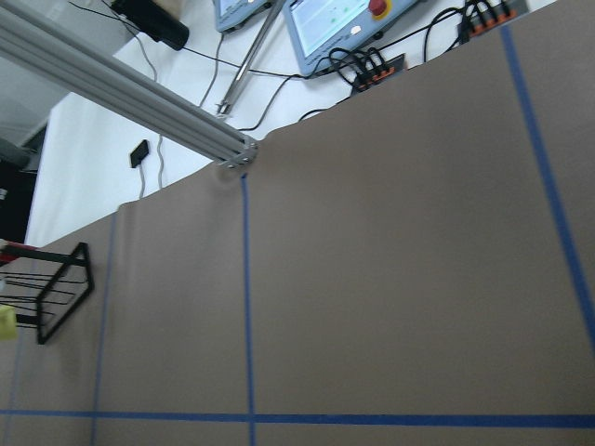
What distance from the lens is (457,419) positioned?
399 mm

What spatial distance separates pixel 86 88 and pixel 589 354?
571 mm

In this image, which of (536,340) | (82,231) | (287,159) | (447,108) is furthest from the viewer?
(82,231)

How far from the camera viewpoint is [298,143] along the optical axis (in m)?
0.630

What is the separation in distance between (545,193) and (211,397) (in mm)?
502

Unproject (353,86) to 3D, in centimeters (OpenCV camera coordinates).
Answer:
(8.3, -20.1, 63.9)

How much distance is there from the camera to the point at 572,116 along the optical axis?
406 mm

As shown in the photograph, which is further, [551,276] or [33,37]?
[33,37]

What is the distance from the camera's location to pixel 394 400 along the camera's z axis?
452mm

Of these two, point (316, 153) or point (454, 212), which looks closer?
point (454, 212)

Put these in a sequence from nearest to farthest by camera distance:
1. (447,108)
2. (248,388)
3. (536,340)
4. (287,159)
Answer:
1. (536,340)
2. (447,108)
3. (248,388)
4. (287,159)

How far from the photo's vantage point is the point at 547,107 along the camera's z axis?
0.423m

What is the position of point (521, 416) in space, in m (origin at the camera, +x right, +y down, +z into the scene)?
(0.192, 0.168, 0.368)

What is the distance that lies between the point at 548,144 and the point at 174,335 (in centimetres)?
58.6

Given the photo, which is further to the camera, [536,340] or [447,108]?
[447,108]

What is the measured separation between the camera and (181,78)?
993 millimetres

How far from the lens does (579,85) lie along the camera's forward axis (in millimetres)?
409

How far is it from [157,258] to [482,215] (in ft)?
1.826

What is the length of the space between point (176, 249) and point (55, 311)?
38.0cm

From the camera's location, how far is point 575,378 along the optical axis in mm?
355

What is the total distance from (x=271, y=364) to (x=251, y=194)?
0.253 meters

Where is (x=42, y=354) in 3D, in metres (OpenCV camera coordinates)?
(-0.557, 0.290, 0.932)

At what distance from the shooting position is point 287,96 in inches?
29.88
